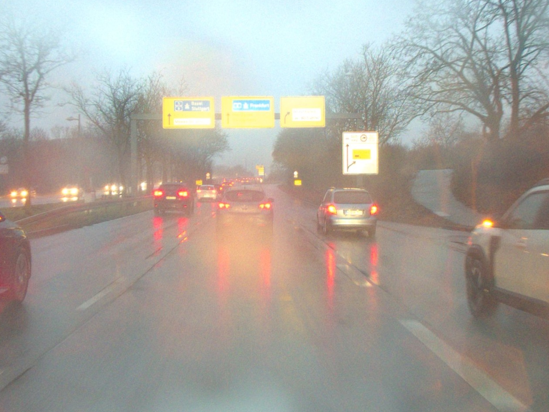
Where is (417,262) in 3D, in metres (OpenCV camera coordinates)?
(9.48, 3.58, 47.10)

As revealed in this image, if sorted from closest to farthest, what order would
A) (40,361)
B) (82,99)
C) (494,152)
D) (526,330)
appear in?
(40,361)
(526,330)
(494,152)
(82,99)

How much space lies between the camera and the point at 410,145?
47.2 m

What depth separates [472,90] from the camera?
99.3ft

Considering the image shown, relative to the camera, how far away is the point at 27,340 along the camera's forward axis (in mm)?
7095

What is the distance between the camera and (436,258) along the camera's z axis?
47.0m

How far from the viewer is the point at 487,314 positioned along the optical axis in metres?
8.33

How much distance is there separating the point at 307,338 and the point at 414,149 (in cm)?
1396

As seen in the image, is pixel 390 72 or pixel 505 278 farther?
pixel 390 72

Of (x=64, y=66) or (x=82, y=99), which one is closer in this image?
(x=64, y=66)

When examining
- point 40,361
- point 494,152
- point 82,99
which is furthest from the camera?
point 82,99

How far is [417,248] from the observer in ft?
155

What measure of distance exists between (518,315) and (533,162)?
28104 millimetres

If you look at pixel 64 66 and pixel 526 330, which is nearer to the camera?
pixel 526 330

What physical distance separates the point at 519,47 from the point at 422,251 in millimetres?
17884

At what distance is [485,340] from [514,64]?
2740 centimetres

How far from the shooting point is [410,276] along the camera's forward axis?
155 feet

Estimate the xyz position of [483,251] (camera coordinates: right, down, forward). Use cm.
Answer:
(241, 51, 825)

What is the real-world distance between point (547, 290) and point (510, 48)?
21.4 m

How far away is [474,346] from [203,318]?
40879mm

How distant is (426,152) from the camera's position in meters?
47.1

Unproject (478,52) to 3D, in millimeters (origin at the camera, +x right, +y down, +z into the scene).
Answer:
(8318, -5961, 28813)

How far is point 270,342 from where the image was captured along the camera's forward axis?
46967 mm
